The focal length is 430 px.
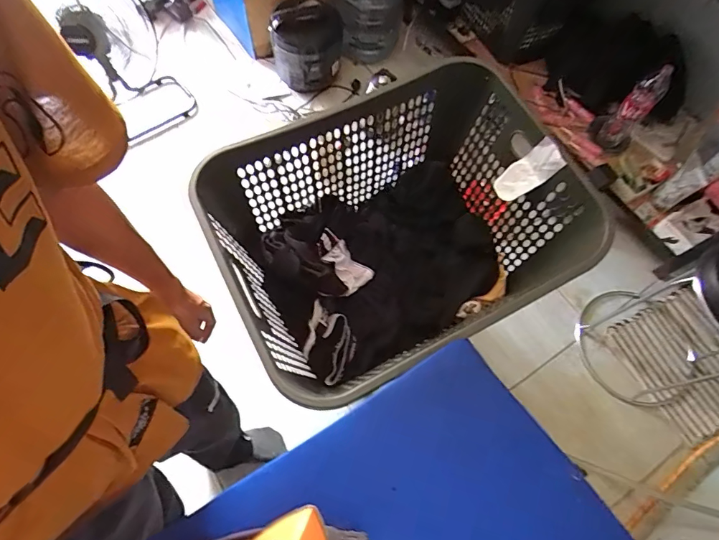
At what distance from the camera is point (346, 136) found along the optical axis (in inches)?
30.94

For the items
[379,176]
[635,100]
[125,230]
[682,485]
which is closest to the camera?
[125,230]

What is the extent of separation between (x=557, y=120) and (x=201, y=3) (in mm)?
1619

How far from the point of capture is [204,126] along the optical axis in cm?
171.8

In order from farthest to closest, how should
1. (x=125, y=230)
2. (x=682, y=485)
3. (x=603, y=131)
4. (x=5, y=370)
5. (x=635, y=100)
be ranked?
1. (x=603, y=131)
2. (x=635, y=100)
3. (x=682, y=485)
4. (x=125, y=230)
5. (x=5, y=370)

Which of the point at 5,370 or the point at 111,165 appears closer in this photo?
the point at 5,370

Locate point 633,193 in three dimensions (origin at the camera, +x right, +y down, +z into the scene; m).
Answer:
(0.931, -0.259, 1.466)

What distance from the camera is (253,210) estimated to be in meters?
0.823

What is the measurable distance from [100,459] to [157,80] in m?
1.720

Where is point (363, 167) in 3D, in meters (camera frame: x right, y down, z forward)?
(0.008, -0.209, 0.881)

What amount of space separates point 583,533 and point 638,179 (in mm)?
1293

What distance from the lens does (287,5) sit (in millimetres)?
1535

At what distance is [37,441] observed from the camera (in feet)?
0.877

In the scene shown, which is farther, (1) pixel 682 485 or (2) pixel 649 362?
(2) pixel 649 362

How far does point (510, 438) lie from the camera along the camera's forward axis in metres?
0.526

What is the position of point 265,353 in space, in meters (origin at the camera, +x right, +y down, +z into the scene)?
(-0.124, 0.110, 0.569)

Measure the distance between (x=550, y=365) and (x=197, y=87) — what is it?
166.6 cm

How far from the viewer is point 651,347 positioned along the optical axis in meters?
1.374

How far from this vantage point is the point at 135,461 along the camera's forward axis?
1.544ft

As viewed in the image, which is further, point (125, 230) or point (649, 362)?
point (649, 362)

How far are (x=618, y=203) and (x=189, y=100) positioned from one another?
1641 millimetres

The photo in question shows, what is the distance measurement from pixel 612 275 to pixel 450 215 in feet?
2.780

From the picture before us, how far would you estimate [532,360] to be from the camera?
1337mm
